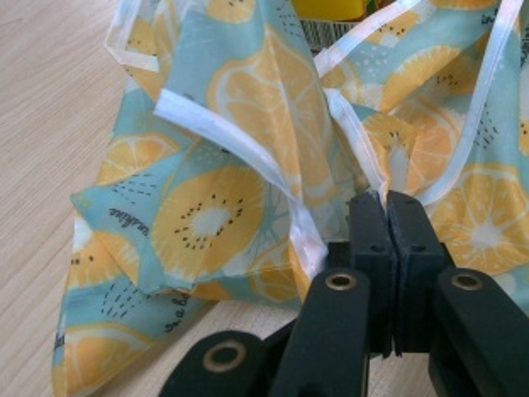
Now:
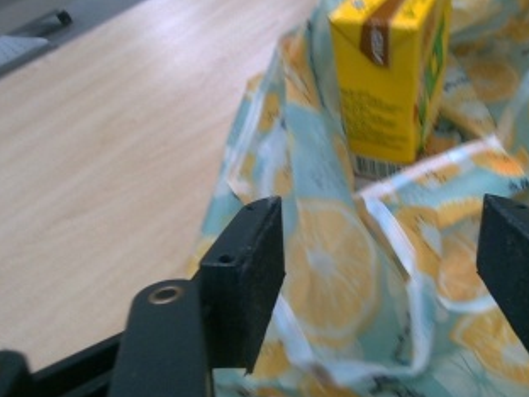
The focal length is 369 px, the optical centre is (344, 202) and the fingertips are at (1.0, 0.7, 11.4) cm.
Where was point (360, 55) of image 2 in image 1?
out of view
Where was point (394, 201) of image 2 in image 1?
[348, 73]
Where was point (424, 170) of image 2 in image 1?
[377, 25]
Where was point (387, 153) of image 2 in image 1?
[330, 9]
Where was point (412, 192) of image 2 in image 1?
[368, 56]
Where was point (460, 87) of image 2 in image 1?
out of view
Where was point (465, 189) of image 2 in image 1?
[429, 37]
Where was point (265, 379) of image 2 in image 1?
[204, 272]
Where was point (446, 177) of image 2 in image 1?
[404, 28]
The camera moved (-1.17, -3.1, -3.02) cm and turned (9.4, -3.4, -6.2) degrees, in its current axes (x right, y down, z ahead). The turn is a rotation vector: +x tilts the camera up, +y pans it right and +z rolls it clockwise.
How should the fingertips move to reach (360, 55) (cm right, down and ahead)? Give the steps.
Match in image 1: out of view, so can't triangulate
Estimated depth ≈ 16.7 cm
Right of the camera = (x - centre x) · depth / focal length = (360 - 344) · 16.7 / 369 = 0.7 cm
Down from the camera = (y - centre y) · depth / focal length = (55 - 202) · 16.7 / 369 = -6.7 cm
From the fingertips = (right, down, depth) - fingertips = (0.7, -6.7, 16.7) - (1.0, 0.7, 11.4) = (-0.3, -7.4, 5.3) cm
Between the fingers? no
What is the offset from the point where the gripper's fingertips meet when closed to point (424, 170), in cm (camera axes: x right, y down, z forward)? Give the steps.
Match in image 1: (377, 25)
Lens distortion: small
With the camera's turn undone = (377, 25) rotated by (-9.4, 3.4, 6.2) degrees = (411, 99)
Disparity in y = 99 - 170 = -71 px
Pixels from centre = 99 - 202 = -103 px
Depth = (focal length · move down - pixels from centre · move ahead) / disparity = (369 · (-3.1) - (-103) · (-3.02)) / (-71) = (-1143.9 - 311.06) / (-71) = -1454.96 / (-71) = 20.5 cm
Right of the camera = (x - centre x) · depth / focal length = (424 - 344) · 20.5 / 369 = 4.4 cm
Down from the camera = (y - centre y) · depth / focal length = (170 - 202) · 20.5 / 369 = -1.8 cm
From the fingertips = (right, down, depth) - fingertips = (4.4, -1.8, 20.5) - (1.0, 0.7, 11.4) = (3.4, -2.5, 9.1) cm
Between the fingers? no
